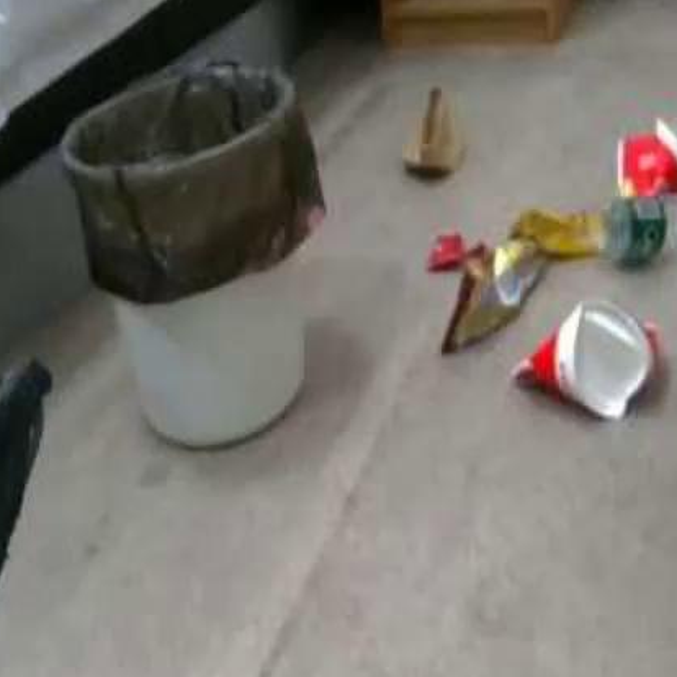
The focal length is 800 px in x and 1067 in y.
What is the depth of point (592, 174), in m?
1.229
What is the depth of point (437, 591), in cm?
70.4
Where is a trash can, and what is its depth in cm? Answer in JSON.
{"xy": [195, 167], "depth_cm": 74.0}
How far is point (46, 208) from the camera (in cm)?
111.8
